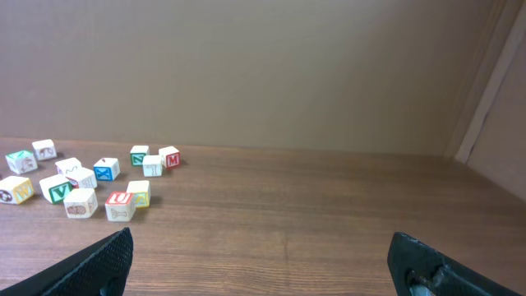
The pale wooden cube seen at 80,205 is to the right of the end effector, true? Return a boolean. False
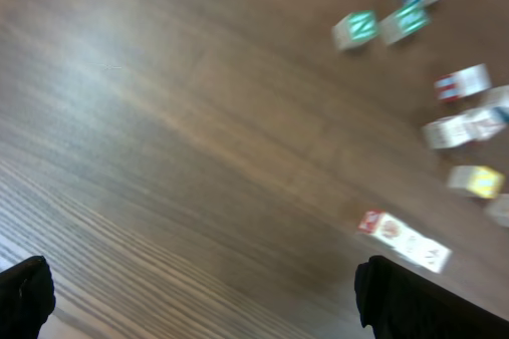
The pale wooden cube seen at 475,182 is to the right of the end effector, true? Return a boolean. True
